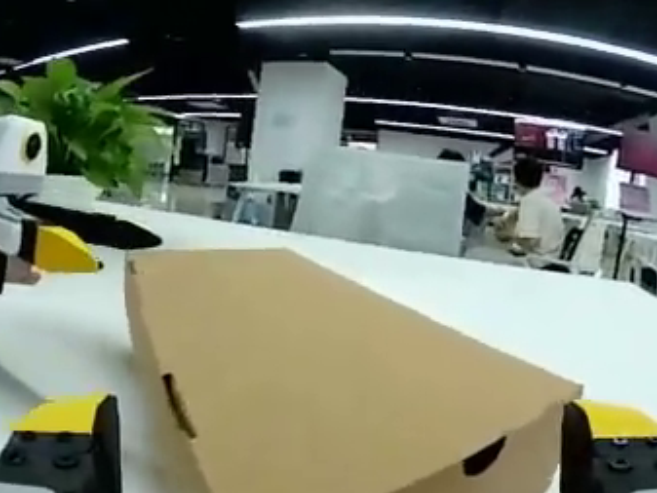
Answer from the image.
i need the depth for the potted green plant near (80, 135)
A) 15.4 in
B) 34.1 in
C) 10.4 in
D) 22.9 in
D)

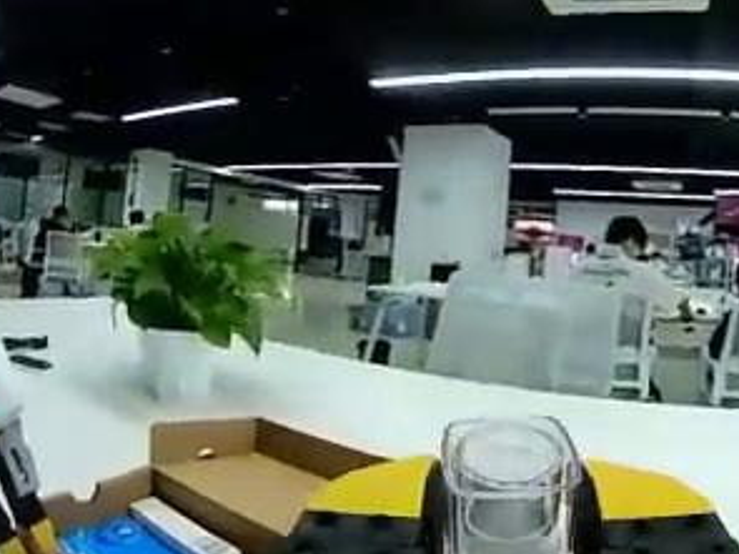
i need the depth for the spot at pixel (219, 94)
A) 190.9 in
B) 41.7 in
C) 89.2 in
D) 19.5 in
A)

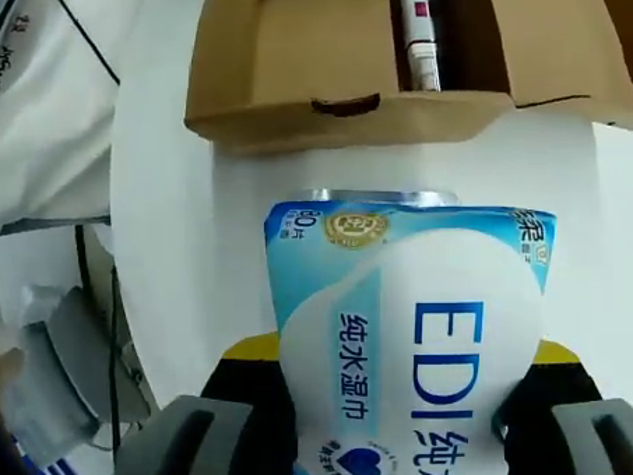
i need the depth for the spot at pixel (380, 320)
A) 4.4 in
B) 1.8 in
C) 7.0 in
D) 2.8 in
D)

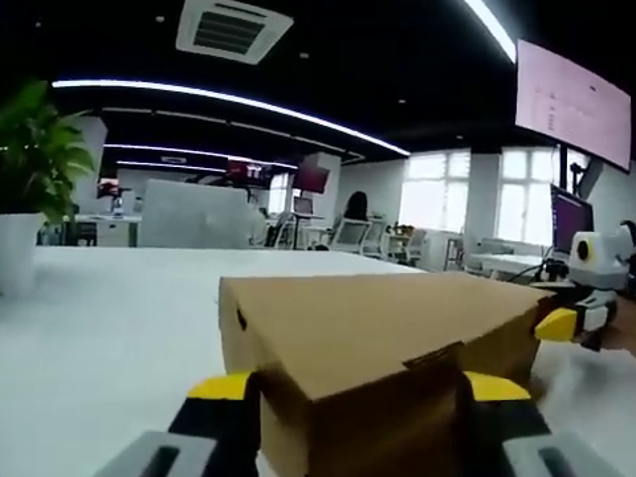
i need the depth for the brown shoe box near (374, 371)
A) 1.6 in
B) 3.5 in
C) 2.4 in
B)

